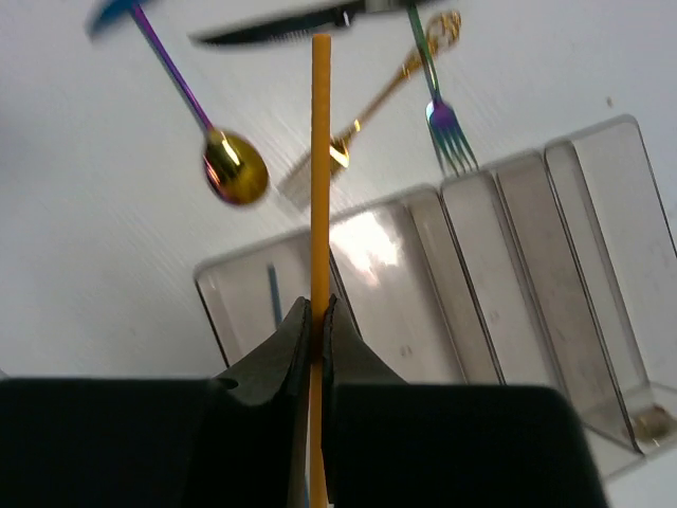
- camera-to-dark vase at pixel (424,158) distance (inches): Not in the image
- pixel of the wooden chopstick: (319,159)
- depth of pixel (46,255) (inches): 11
